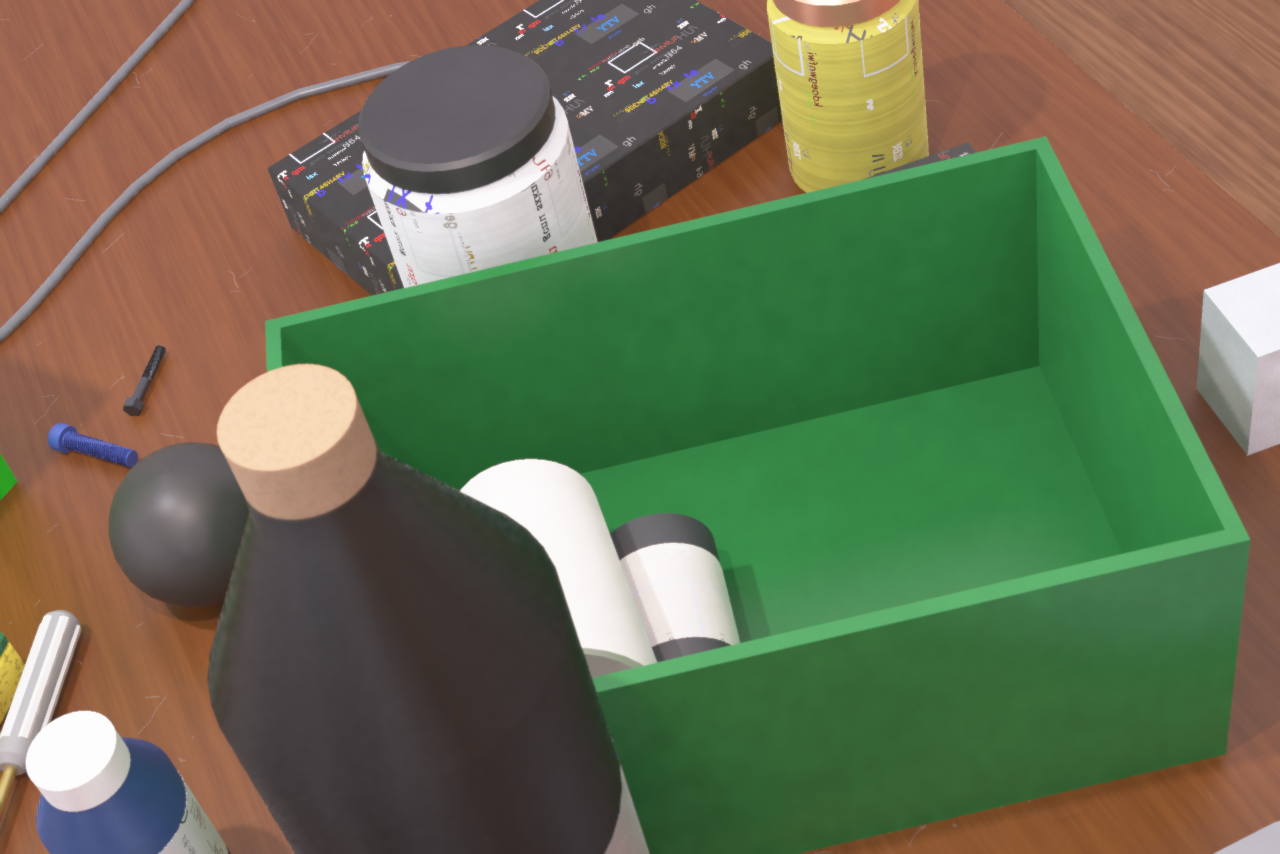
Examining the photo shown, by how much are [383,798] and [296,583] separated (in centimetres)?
5.5

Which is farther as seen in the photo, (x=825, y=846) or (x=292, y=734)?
(x=825, y=846)

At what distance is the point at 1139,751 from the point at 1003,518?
122mm

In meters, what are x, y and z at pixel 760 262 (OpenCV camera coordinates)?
(0.046, -0.063, 0.716)

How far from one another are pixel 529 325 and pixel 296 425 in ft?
1.092

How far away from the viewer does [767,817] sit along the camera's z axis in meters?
0.634

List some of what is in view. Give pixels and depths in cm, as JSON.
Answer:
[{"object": "ball", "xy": [179, 524], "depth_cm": 72.7}]

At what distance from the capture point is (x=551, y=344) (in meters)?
0.730

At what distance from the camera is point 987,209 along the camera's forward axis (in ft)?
2.347

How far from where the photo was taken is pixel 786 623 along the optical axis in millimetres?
717

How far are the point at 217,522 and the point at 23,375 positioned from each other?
0.212 metres

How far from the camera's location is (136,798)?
2.026 ft

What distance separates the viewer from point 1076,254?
67.4cm

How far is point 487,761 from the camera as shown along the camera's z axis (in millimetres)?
427

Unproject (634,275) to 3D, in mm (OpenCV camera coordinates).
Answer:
(-2, -57, 711)

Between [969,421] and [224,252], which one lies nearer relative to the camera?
[969,421]

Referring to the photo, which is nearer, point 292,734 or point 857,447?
point 292,734

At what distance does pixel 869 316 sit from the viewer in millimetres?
746
